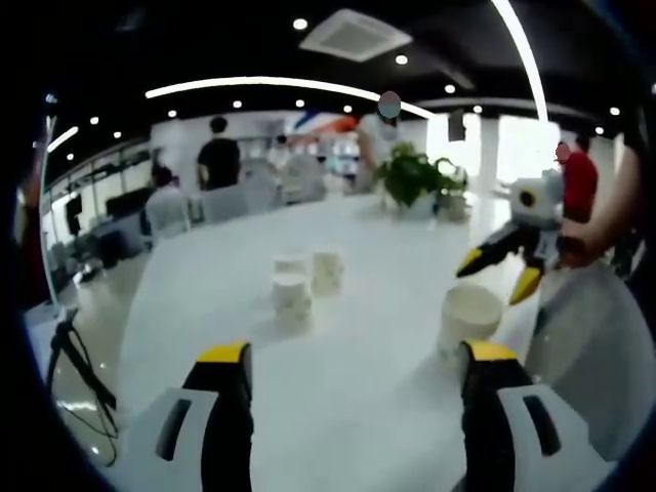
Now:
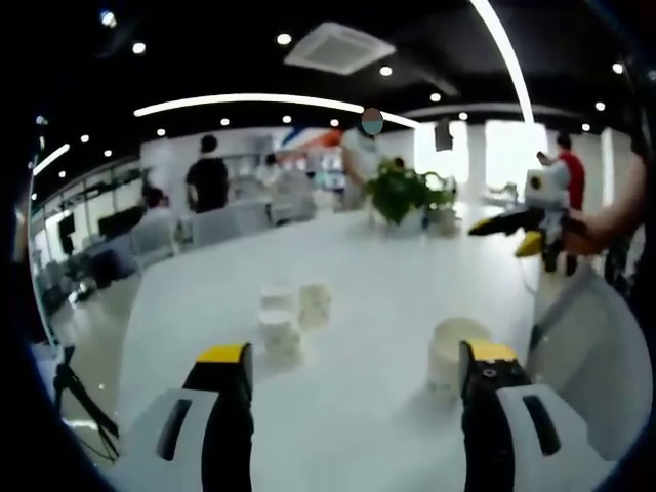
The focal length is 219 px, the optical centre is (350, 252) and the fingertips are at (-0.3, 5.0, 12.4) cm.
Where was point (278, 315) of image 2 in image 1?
[292, 278]
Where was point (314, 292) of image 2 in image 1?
[327, 261]
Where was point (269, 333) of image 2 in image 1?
[282, 295]
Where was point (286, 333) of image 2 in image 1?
[300, 296]
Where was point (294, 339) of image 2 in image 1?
[307, 304]
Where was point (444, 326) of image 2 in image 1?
[458, 291]
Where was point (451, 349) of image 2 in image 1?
[465, 311]
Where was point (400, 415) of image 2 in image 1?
[410, 383]
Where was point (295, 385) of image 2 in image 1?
[304, 353]
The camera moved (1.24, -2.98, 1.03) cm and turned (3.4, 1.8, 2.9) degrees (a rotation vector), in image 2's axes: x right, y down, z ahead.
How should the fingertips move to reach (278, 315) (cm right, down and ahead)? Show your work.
Match in image 1: (292, 278)
Lens distortion: too large to triangulate
Depth ≈ 29.6 cm
Right of the camera ≈ -10.4 cm
Down from the camera ≈ 9.1 cm
Offset = (right, down, depth) − fingertips = (-10.4, 9.1, 29.6) − (-0.3, 5.0, 12.4) = (-10.1, 4.1, 17.2) cm
If I closed now, would that point be between the fingertips? no
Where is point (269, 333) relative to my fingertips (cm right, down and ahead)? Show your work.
Match in image 1: (282, 295)
Lens distortion: too large to triangulate
Depth ≈ 27.2 cm
Right of the camera ≈ -11.3 cm
Down from the camera ≈ 11.2 cm
Offset = (right, down, depth) − fingertips = (-11.3, 11.2, 27.2) − (-0.3, 5.0, 12.4) = (-11.0, 6.2, 14.8) cm
If I closed now, would that point be between the fingertips? no
